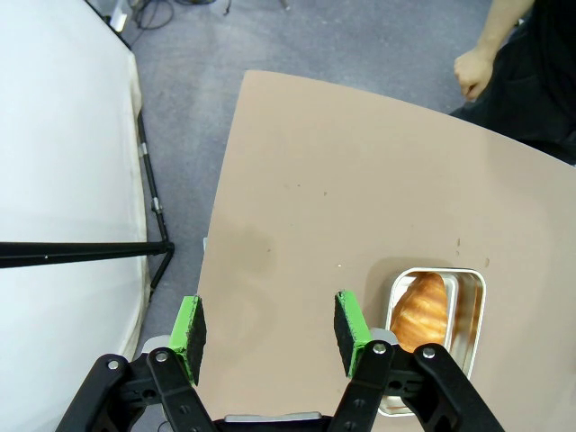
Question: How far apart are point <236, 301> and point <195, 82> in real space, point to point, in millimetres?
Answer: ~1548 millimetres.

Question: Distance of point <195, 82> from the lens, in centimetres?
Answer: ~161.5 centimetres.

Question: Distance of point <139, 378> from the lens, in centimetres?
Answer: ~9.3 centimetres.

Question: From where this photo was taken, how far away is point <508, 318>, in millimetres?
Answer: ~385 millimetres.

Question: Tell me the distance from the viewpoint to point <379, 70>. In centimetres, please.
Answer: ~159.6 centimetres.

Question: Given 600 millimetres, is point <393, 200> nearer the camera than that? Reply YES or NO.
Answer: YES.

